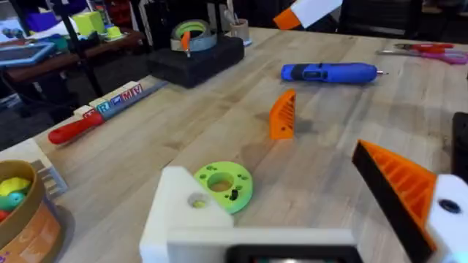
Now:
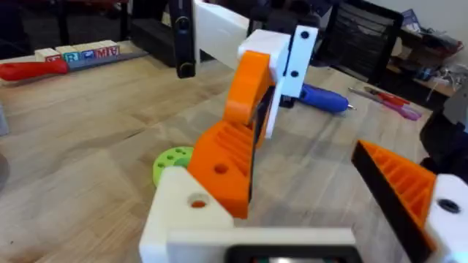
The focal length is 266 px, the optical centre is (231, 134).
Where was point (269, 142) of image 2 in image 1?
[298, 135]
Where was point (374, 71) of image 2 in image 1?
[409, 20]
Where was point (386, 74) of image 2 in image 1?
[425, 18]
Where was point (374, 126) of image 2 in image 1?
[413, 85]
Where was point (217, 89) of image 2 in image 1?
[238, 95]
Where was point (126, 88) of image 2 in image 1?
[155, 120]
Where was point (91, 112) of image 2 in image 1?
[129, 152]
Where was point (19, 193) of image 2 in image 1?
[85, 239]
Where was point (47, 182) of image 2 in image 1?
[104, 225]
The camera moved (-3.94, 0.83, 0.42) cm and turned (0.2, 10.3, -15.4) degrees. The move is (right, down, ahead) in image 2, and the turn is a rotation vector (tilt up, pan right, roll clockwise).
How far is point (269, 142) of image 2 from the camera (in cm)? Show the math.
Match in image 1: (298, 135)
Lens distortion: small
With the camera's turn undone = (298, 135) rotated by (-0.2, -10.3, 15.4) degrees = (247, 147)
Parallax in x = 247 - 269 = -22 px
Pixels from centre = 247 - 231 = 16 px
Depth = (focal length * move right - pixels from centre * move ahead) / parallax = (266 * (-3.94) - 16 * 0.42) / (-22) = (-1048.04 - 6.72) / (-22) = -1054.76 / (-22) = 47.9 cm
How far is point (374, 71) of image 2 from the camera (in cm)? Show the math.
Match in image 1: (409, 20)
Lens distortion: small
With the camera's turn undone = (409, 20) rotated by (-0.2, -10.3, 15.4) degrees = (367, 73)
Parallax in x = 367 - 374 = -7 px, too small to triangulate
Depth by eye: about 162.4 cm
